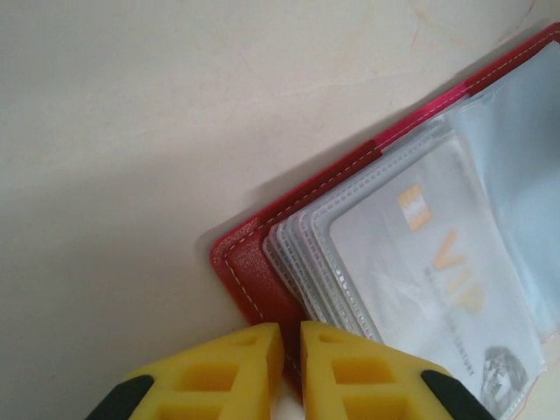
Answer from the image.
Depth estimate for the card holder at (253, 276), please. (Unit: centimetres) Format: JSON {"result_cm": 8.8}
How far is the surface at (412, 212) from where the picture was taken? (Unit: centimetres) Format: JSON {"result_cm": 10.4}
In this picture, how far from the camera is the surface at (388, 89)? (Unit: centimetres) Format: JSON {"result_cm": 10.5}
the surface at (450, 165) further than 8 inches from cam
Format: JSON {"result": false}
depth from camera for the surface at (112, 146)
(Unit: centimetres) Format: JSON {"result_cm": 7.6}
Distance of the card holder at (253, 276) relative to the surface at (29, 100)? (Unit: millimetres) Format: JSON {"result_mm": 62}
